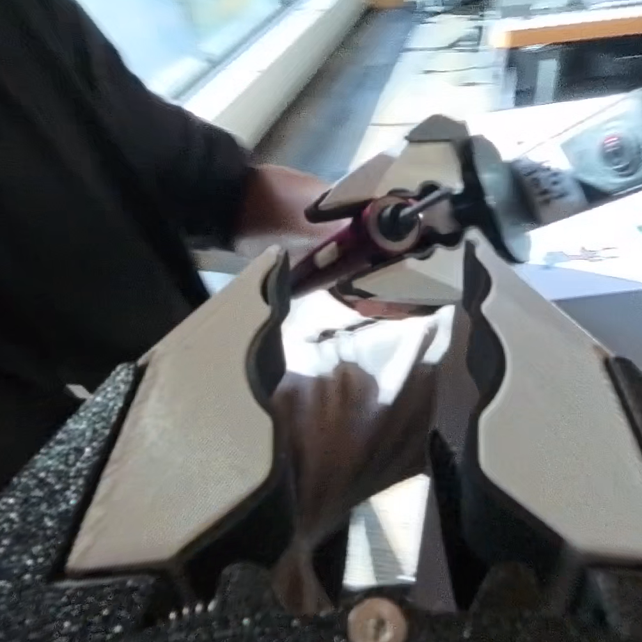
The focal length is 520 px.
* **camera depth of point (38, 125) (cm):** 32
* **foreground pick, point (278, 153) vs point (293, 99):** point (278, 153)
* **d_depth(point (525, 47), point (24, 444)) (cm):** 73
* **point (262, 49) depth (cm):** 298
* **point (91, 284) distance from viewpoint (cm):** 35
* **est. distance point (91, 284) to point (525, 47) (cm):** 107
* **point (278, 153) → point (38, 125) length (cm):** 241
